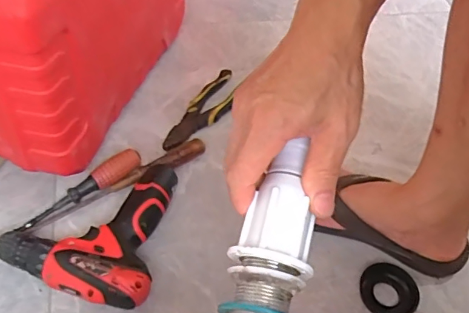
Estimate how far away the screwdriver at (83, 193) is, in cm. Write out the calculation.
Edge pixels: (13, 231), (137, 151)
Real span parallel to the image plane ≈ 19.4 cm
Span in pixels = √((137 - 13)² + (231 - 151)²) = 148 px
Focal length ≈ 470 px
Depth = focal length · real span / span in pixels = 470 · 19.4 / 148 = 61.6 cm
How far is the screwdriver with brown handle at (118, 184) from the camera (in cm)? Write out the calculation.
Edge pixels: (17, 229), (205, 145)
Real span parallel to the image plane ≈ 27.7 cm
Span in pixels = √((205 - 17)² + (229 - 145)²) = 206 px
Depth = focal length · real span / span in pixels = 470 · 27.7 / 206 = 63.2 cm
